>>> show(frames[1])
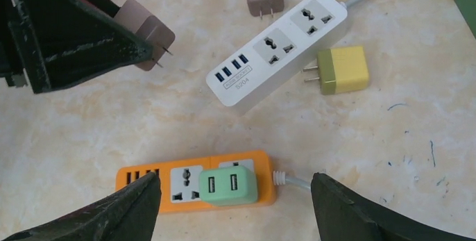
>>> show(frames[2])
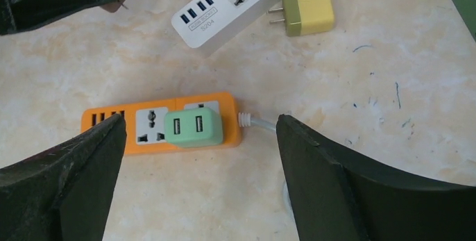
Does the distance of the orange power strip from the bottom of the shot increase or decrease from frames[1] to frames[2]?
increase
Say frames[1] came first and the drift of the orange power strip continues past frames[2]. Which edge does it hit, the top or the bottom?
the top
